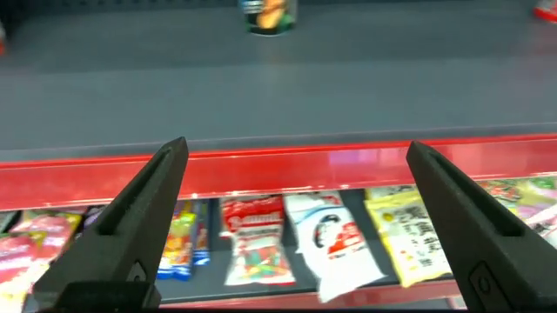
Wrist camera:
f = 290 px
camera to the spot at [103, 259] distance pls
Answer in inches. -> 2.7 inches from the camera.
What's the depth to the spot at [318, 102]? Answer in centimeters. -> That's 25.4 centimeters.
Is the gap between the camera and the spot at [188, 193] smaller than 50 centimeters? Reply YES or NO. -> YES
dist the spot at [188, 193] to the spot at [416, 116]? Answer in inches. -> 7.8 inches or so.
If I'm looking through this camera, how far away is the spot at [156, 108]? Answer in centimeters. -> Maybe 25.3 centimeters.
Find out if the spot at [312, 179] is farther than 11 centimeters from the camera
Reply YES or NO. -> YES
